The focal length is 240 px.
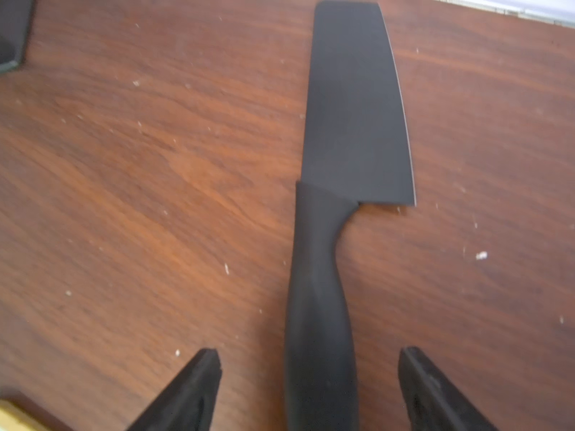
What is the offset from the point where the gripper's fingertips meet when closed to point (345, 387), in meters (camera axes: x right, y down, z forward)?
(0.020, 0.015, 0.003)

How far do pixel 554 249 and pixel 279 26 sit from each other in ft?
0.820

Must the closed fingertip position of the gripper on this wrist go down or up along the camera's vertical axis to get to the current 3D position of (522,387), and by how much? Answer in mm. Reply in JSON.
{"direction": "down", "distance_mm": 21}

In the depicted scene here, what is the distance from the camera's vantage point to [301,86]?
7.28 inches

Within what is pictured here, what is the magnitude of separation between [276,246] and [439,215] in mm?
95

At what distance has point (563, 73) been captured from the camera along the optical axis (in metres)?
0.172

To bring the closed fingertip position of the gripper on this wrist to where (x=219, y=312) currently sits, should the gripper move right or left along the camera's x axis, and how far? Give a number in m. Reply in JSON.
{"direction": "left", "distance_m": 0.039}

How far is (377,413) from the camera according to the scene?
10.4 cm

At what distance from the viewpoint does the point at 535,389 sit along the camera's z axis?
102 mm

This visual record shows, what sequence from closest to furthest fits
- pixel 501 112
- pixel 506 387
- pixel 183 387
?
pixel 183 387 < pixel 506 387 < pixel 501 112

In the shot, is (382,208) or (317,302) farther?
(382,208)

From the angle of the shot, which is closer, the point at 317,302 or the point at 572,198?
the point at 317,302

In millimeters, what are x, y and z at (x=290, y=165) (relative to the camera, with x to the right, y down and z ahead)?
(3, -30, 158)

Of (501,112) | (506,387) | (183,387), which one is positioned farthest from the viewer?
(501,112)

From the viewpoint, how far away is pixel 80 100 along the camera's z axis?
0.199 meters

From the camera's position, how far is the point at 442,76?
0.585 feet

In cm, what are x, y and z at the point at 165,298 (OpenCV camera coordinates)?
(-6.5, 4.2, 13.2)

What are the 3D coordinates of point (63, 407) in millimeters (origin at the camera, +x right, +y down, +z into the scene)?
(-105, 84, 117)

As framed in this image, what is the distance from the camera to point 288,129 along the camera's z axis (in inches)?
6.68

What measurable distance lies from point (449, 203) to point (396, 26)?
0.512 feet

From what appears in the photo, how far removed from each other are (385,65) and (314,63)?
0.174 ft

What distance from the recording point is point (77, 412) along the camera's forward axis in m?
0.116

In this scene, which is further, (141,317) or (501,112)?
(501,112)

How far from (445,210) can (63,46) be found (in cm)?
34.0

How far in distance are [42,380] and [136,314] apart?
0.049 metres

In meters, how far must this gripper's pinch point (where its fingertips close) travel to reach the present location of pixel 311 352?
0.009

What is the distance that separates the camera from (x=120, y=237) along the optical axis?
0.149 m
